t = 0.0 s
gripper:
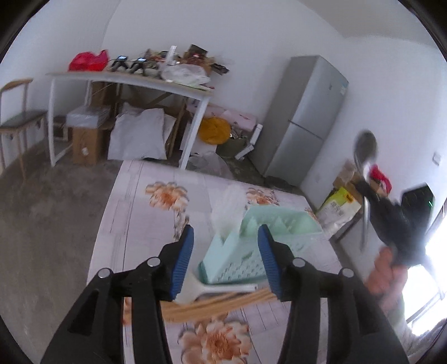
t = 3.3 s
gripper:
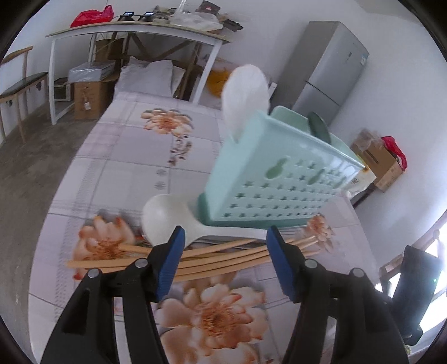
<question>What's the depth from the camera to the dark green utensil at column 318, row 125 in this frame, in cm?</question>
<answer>Depth: 15.1 centimetres.</answer>
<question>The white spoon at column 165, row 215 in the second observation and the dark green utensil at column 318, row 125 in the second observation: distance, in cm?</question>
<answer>Somewhere around 17.8 centimetres.</answer>
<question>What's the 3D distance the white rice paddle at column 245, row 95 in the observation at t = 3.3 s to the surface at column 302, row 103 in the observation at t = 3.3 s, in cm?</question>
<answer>Straight line: 172.0 centimetres.</answer>
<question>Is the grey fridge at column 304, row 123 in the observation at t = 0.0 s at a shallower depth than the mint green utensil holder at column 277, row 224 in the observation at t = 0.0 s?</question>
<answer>no</answer>
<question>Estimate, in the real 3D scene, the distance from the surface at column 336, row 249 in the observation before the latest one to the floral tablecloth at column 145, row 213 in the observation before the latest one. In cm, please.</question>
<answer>Roughly 163.4 centimetres in a straight line.</answer>
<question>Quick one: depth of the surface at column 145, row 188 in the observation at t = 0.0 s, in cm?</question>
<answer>I'd say 39.1 centimetres.</answer>
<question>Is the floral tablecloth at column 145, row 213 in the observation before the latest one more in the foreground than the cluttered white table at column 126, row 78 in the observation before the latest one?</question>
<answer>yes</answer>
